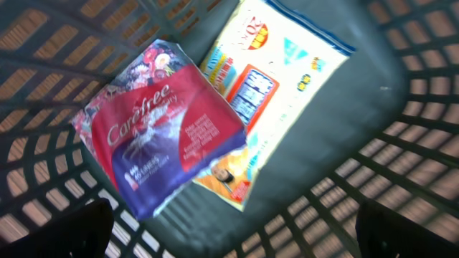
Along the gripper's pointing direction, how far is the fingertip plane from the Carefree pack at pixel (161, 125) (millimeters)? Approximately 113 mm.
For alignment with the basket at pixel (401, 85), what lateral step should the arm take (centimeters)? It comes to 20.2 cm right.
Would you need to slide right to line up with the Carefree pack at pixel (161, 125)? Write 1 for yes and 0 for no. 0
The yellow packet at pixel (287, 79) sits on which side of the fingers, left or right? Confirmed: right.
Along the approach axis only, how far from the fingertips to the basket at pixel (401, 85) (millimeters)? Something like 197 mm.
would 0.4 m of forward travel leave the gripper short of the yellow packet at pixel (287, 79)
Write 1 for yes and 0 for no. 0
